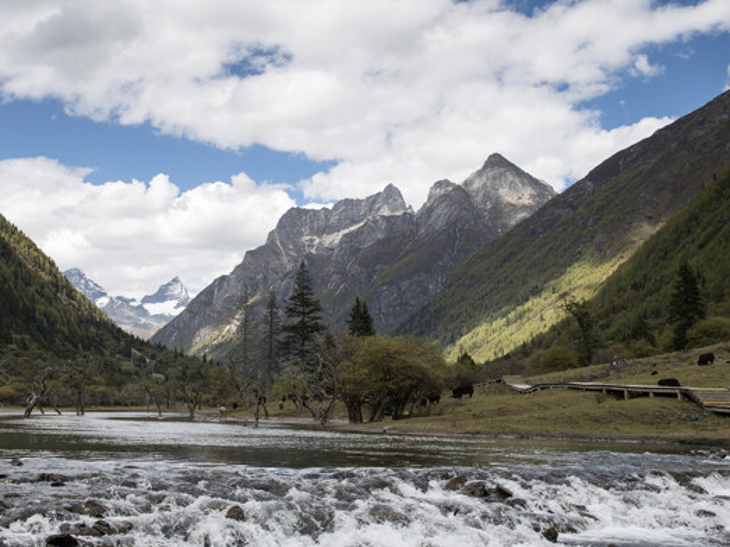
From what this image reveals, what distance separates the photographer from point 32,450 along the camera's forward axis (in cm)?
4195

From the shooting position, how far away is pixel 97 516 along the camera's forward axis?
20100 mm

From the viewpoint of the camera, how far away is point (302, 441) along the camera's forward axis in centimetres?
5638

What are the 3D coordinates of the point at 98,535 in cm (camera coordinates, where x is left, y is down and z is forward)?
(833, 818, 1824)

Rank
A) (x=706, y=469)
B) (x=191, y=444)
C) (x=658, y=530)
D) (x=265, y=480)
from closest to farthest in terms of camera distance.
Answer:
1. (x=658, y=530)
2. (x=265, y=480)
3. (x=706, y=469)
4. (x=191, y=444)

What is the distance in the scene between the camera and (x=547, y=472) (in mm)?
32279

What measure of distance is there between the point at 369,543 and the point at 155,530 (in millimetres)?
7218

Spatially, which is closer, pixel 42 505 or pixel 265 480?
pixel 42 505

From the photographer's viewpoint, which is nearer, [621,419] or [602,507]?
[602,507]

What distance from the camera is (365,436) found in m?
66.1

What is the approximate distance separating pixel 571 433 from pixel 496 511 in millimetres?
35923

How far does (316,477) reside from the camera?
3037 centimetres

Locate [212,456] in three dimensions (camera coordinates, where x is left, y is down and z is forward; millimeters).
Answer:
(10630, 12843, 40748)

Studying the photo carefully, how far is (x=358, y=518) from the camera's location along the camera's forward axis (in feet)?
73.1

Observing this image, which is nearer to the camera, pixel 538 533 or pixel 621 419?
pixel 538 533

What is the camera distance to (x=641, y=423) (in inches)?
2261

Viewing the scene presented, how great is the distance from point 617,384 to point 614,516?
1928 inches

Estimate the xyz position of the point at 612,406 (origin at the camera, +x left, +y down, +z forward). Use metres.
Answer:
(-26.22, 14.17, 61.62)

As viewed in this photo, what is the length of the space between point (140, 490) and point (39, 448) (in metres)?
24.2

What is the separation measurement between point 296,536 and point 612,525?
13835mm

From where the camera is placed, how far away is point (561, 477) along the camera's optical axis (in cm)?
3076

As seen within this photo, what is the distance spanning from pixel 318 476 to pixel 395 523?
9582 millimetres

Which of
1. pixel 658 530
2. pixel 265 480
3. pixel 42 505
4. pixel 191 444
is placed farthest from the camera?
pixel 191 444
